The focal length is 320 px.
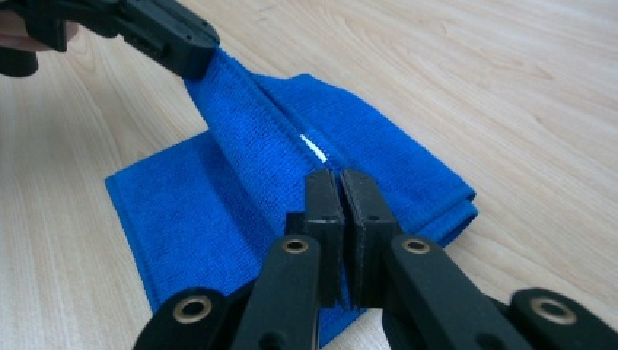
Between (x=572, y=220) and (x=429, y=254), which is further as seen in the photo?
(x=572, y=220)

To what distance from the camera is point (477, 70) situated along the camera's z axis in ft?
0.84

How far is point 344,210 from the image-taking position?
0.09 meters

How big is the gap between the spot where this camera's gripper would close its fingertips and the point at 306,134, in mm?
30

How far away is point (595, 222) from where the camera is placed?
167mm

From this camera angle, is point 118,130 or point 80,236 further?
point 118,130

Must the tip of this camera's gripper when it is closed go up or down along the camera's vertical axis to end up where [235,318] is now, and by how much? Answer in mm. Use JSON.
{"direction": "down", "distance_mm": 20}

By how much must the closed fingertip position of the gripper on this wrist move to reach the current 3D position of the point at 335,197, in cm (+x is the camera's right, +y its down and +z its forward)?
(-0.1, 0.0, -2.6)

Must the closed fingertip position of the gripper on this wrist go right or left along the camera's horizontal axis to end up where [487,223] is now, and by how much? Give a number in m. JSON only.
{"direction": "right", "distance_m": 0.089}

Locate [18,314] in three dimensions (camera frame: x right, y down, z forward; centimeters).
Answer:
(-14.7, 7.1, 16.0)

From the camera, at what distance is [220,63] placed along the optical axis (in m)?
0.15

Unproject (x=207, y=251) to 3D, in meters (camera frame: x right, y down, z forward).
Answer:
(-0.050, 0.038, 0.157)

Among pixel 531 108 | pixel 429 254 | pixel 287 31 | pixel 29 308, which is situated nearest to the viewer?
pixel 429 254

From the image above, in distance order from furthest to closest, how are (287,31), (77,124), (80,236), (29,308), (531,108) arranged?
(287,31) > (77,124) > (531,108) > (80,236) > (29,308)

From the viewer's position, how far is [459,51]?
0.904ft

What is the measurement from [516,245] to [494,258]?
1.5 centimetres

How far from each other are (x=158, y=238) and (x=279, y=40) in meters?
0.23

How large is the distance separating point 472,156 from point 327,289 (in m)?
0.17

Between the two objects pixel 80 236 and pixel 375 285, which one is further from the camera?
pixel 80 236

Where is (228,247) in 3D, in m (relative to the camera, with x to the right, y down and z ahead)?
(-0.040, 0.036, 0.158)

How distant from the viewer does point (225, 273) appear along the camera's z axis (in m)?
0.14

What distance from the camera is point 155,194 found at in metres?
0.18

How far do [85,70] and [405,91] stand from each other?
0.978 ft

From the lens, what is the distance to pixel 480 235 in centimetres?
16.7

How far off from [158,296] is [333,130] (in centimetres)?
12.3

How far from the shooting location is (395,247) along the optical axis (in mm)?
69

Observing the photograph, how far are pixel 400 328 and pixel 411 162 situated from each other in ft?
0.38
